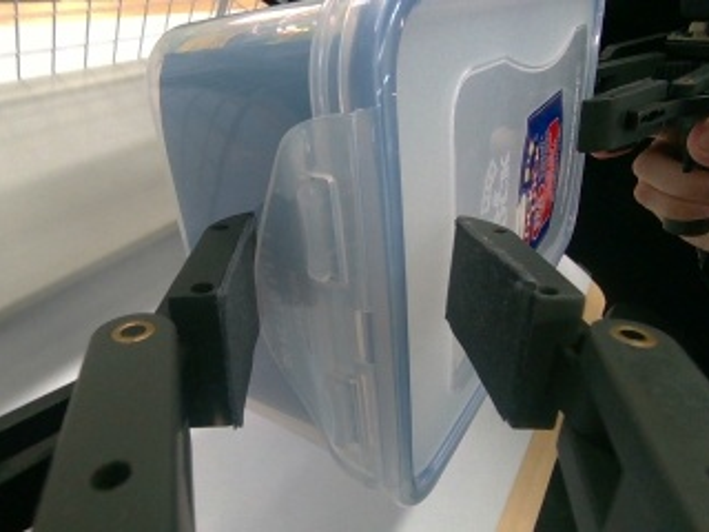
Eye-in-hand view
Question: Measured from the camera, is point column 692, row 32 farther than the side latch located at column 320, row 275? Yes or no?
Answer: yes

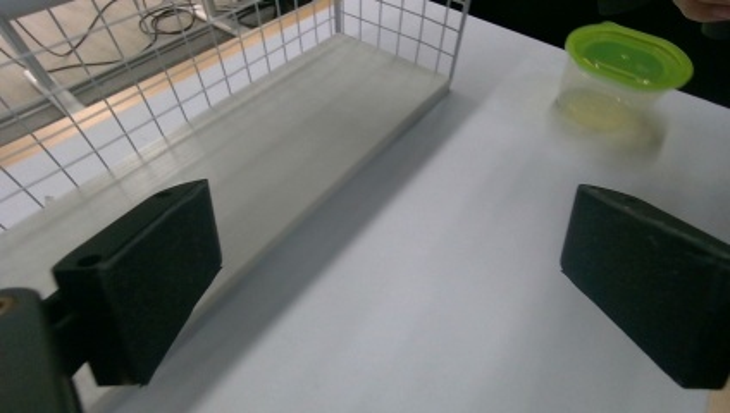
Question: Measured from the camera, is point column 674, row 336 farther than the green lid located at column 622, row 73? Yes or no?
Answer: no

